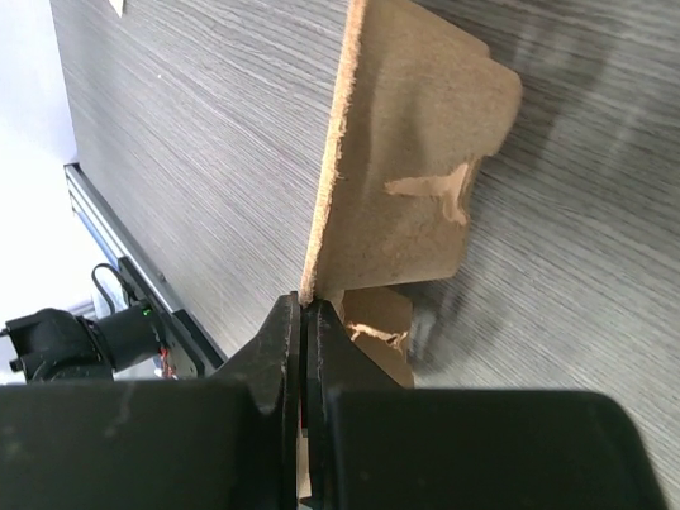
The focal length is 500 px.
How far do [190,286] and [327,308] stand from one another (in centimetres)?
35.3

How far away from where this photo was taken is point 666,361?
0.15 meters

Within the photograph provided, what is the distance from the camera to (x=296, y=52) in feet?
0.77

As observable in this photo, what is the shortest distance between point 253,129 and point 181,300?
0.26 m

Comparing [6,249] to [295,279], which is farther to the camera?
[6,249]

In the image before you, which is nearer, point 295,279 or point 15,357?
point 295,279

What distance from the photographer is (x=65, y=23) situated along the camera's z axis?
1.621 feet

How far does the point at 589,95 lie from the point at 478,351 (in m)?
0.11

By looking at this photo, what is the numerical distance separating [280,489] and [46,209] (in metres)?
0.79

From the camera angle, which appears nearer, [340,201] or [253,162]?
[340,201]

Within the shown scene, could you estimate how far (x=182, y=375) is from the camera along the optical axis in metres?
0.52

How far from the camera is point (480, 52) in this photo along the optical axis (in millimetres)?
132

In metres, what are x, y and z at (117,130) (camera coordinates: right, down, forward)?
(-0.219, -0.122, 0.474)

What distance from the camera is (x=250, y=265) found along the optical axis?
1.140 ft

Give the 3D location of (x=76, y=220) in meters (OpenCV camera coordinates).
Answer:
(-0.411, -0.053, 0.751)

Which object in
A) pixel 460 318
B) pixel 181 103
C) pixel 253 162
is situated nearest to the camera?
pixel 460 318

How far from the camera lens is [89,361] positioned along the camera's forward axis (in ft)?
1.56

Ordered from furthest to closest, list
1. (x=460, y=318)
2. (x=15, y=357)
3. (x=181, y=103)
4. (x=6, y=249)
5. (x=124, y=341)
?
(x=6, y=249), (x=124, y=341), (x=15, y=357), (x=181, y=103), (x=460, y=318)

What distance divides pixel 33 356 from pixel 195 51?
33.0 centimetres

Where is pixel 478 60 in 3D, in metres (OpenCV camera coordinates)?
(0.035, -0.050, 0.128)

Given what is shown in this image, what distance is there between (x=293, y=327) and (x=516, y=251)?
0.10m

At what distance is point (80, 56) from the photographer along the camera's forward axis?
1.603 feet

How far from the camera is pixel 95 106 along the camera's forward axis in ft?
1.65
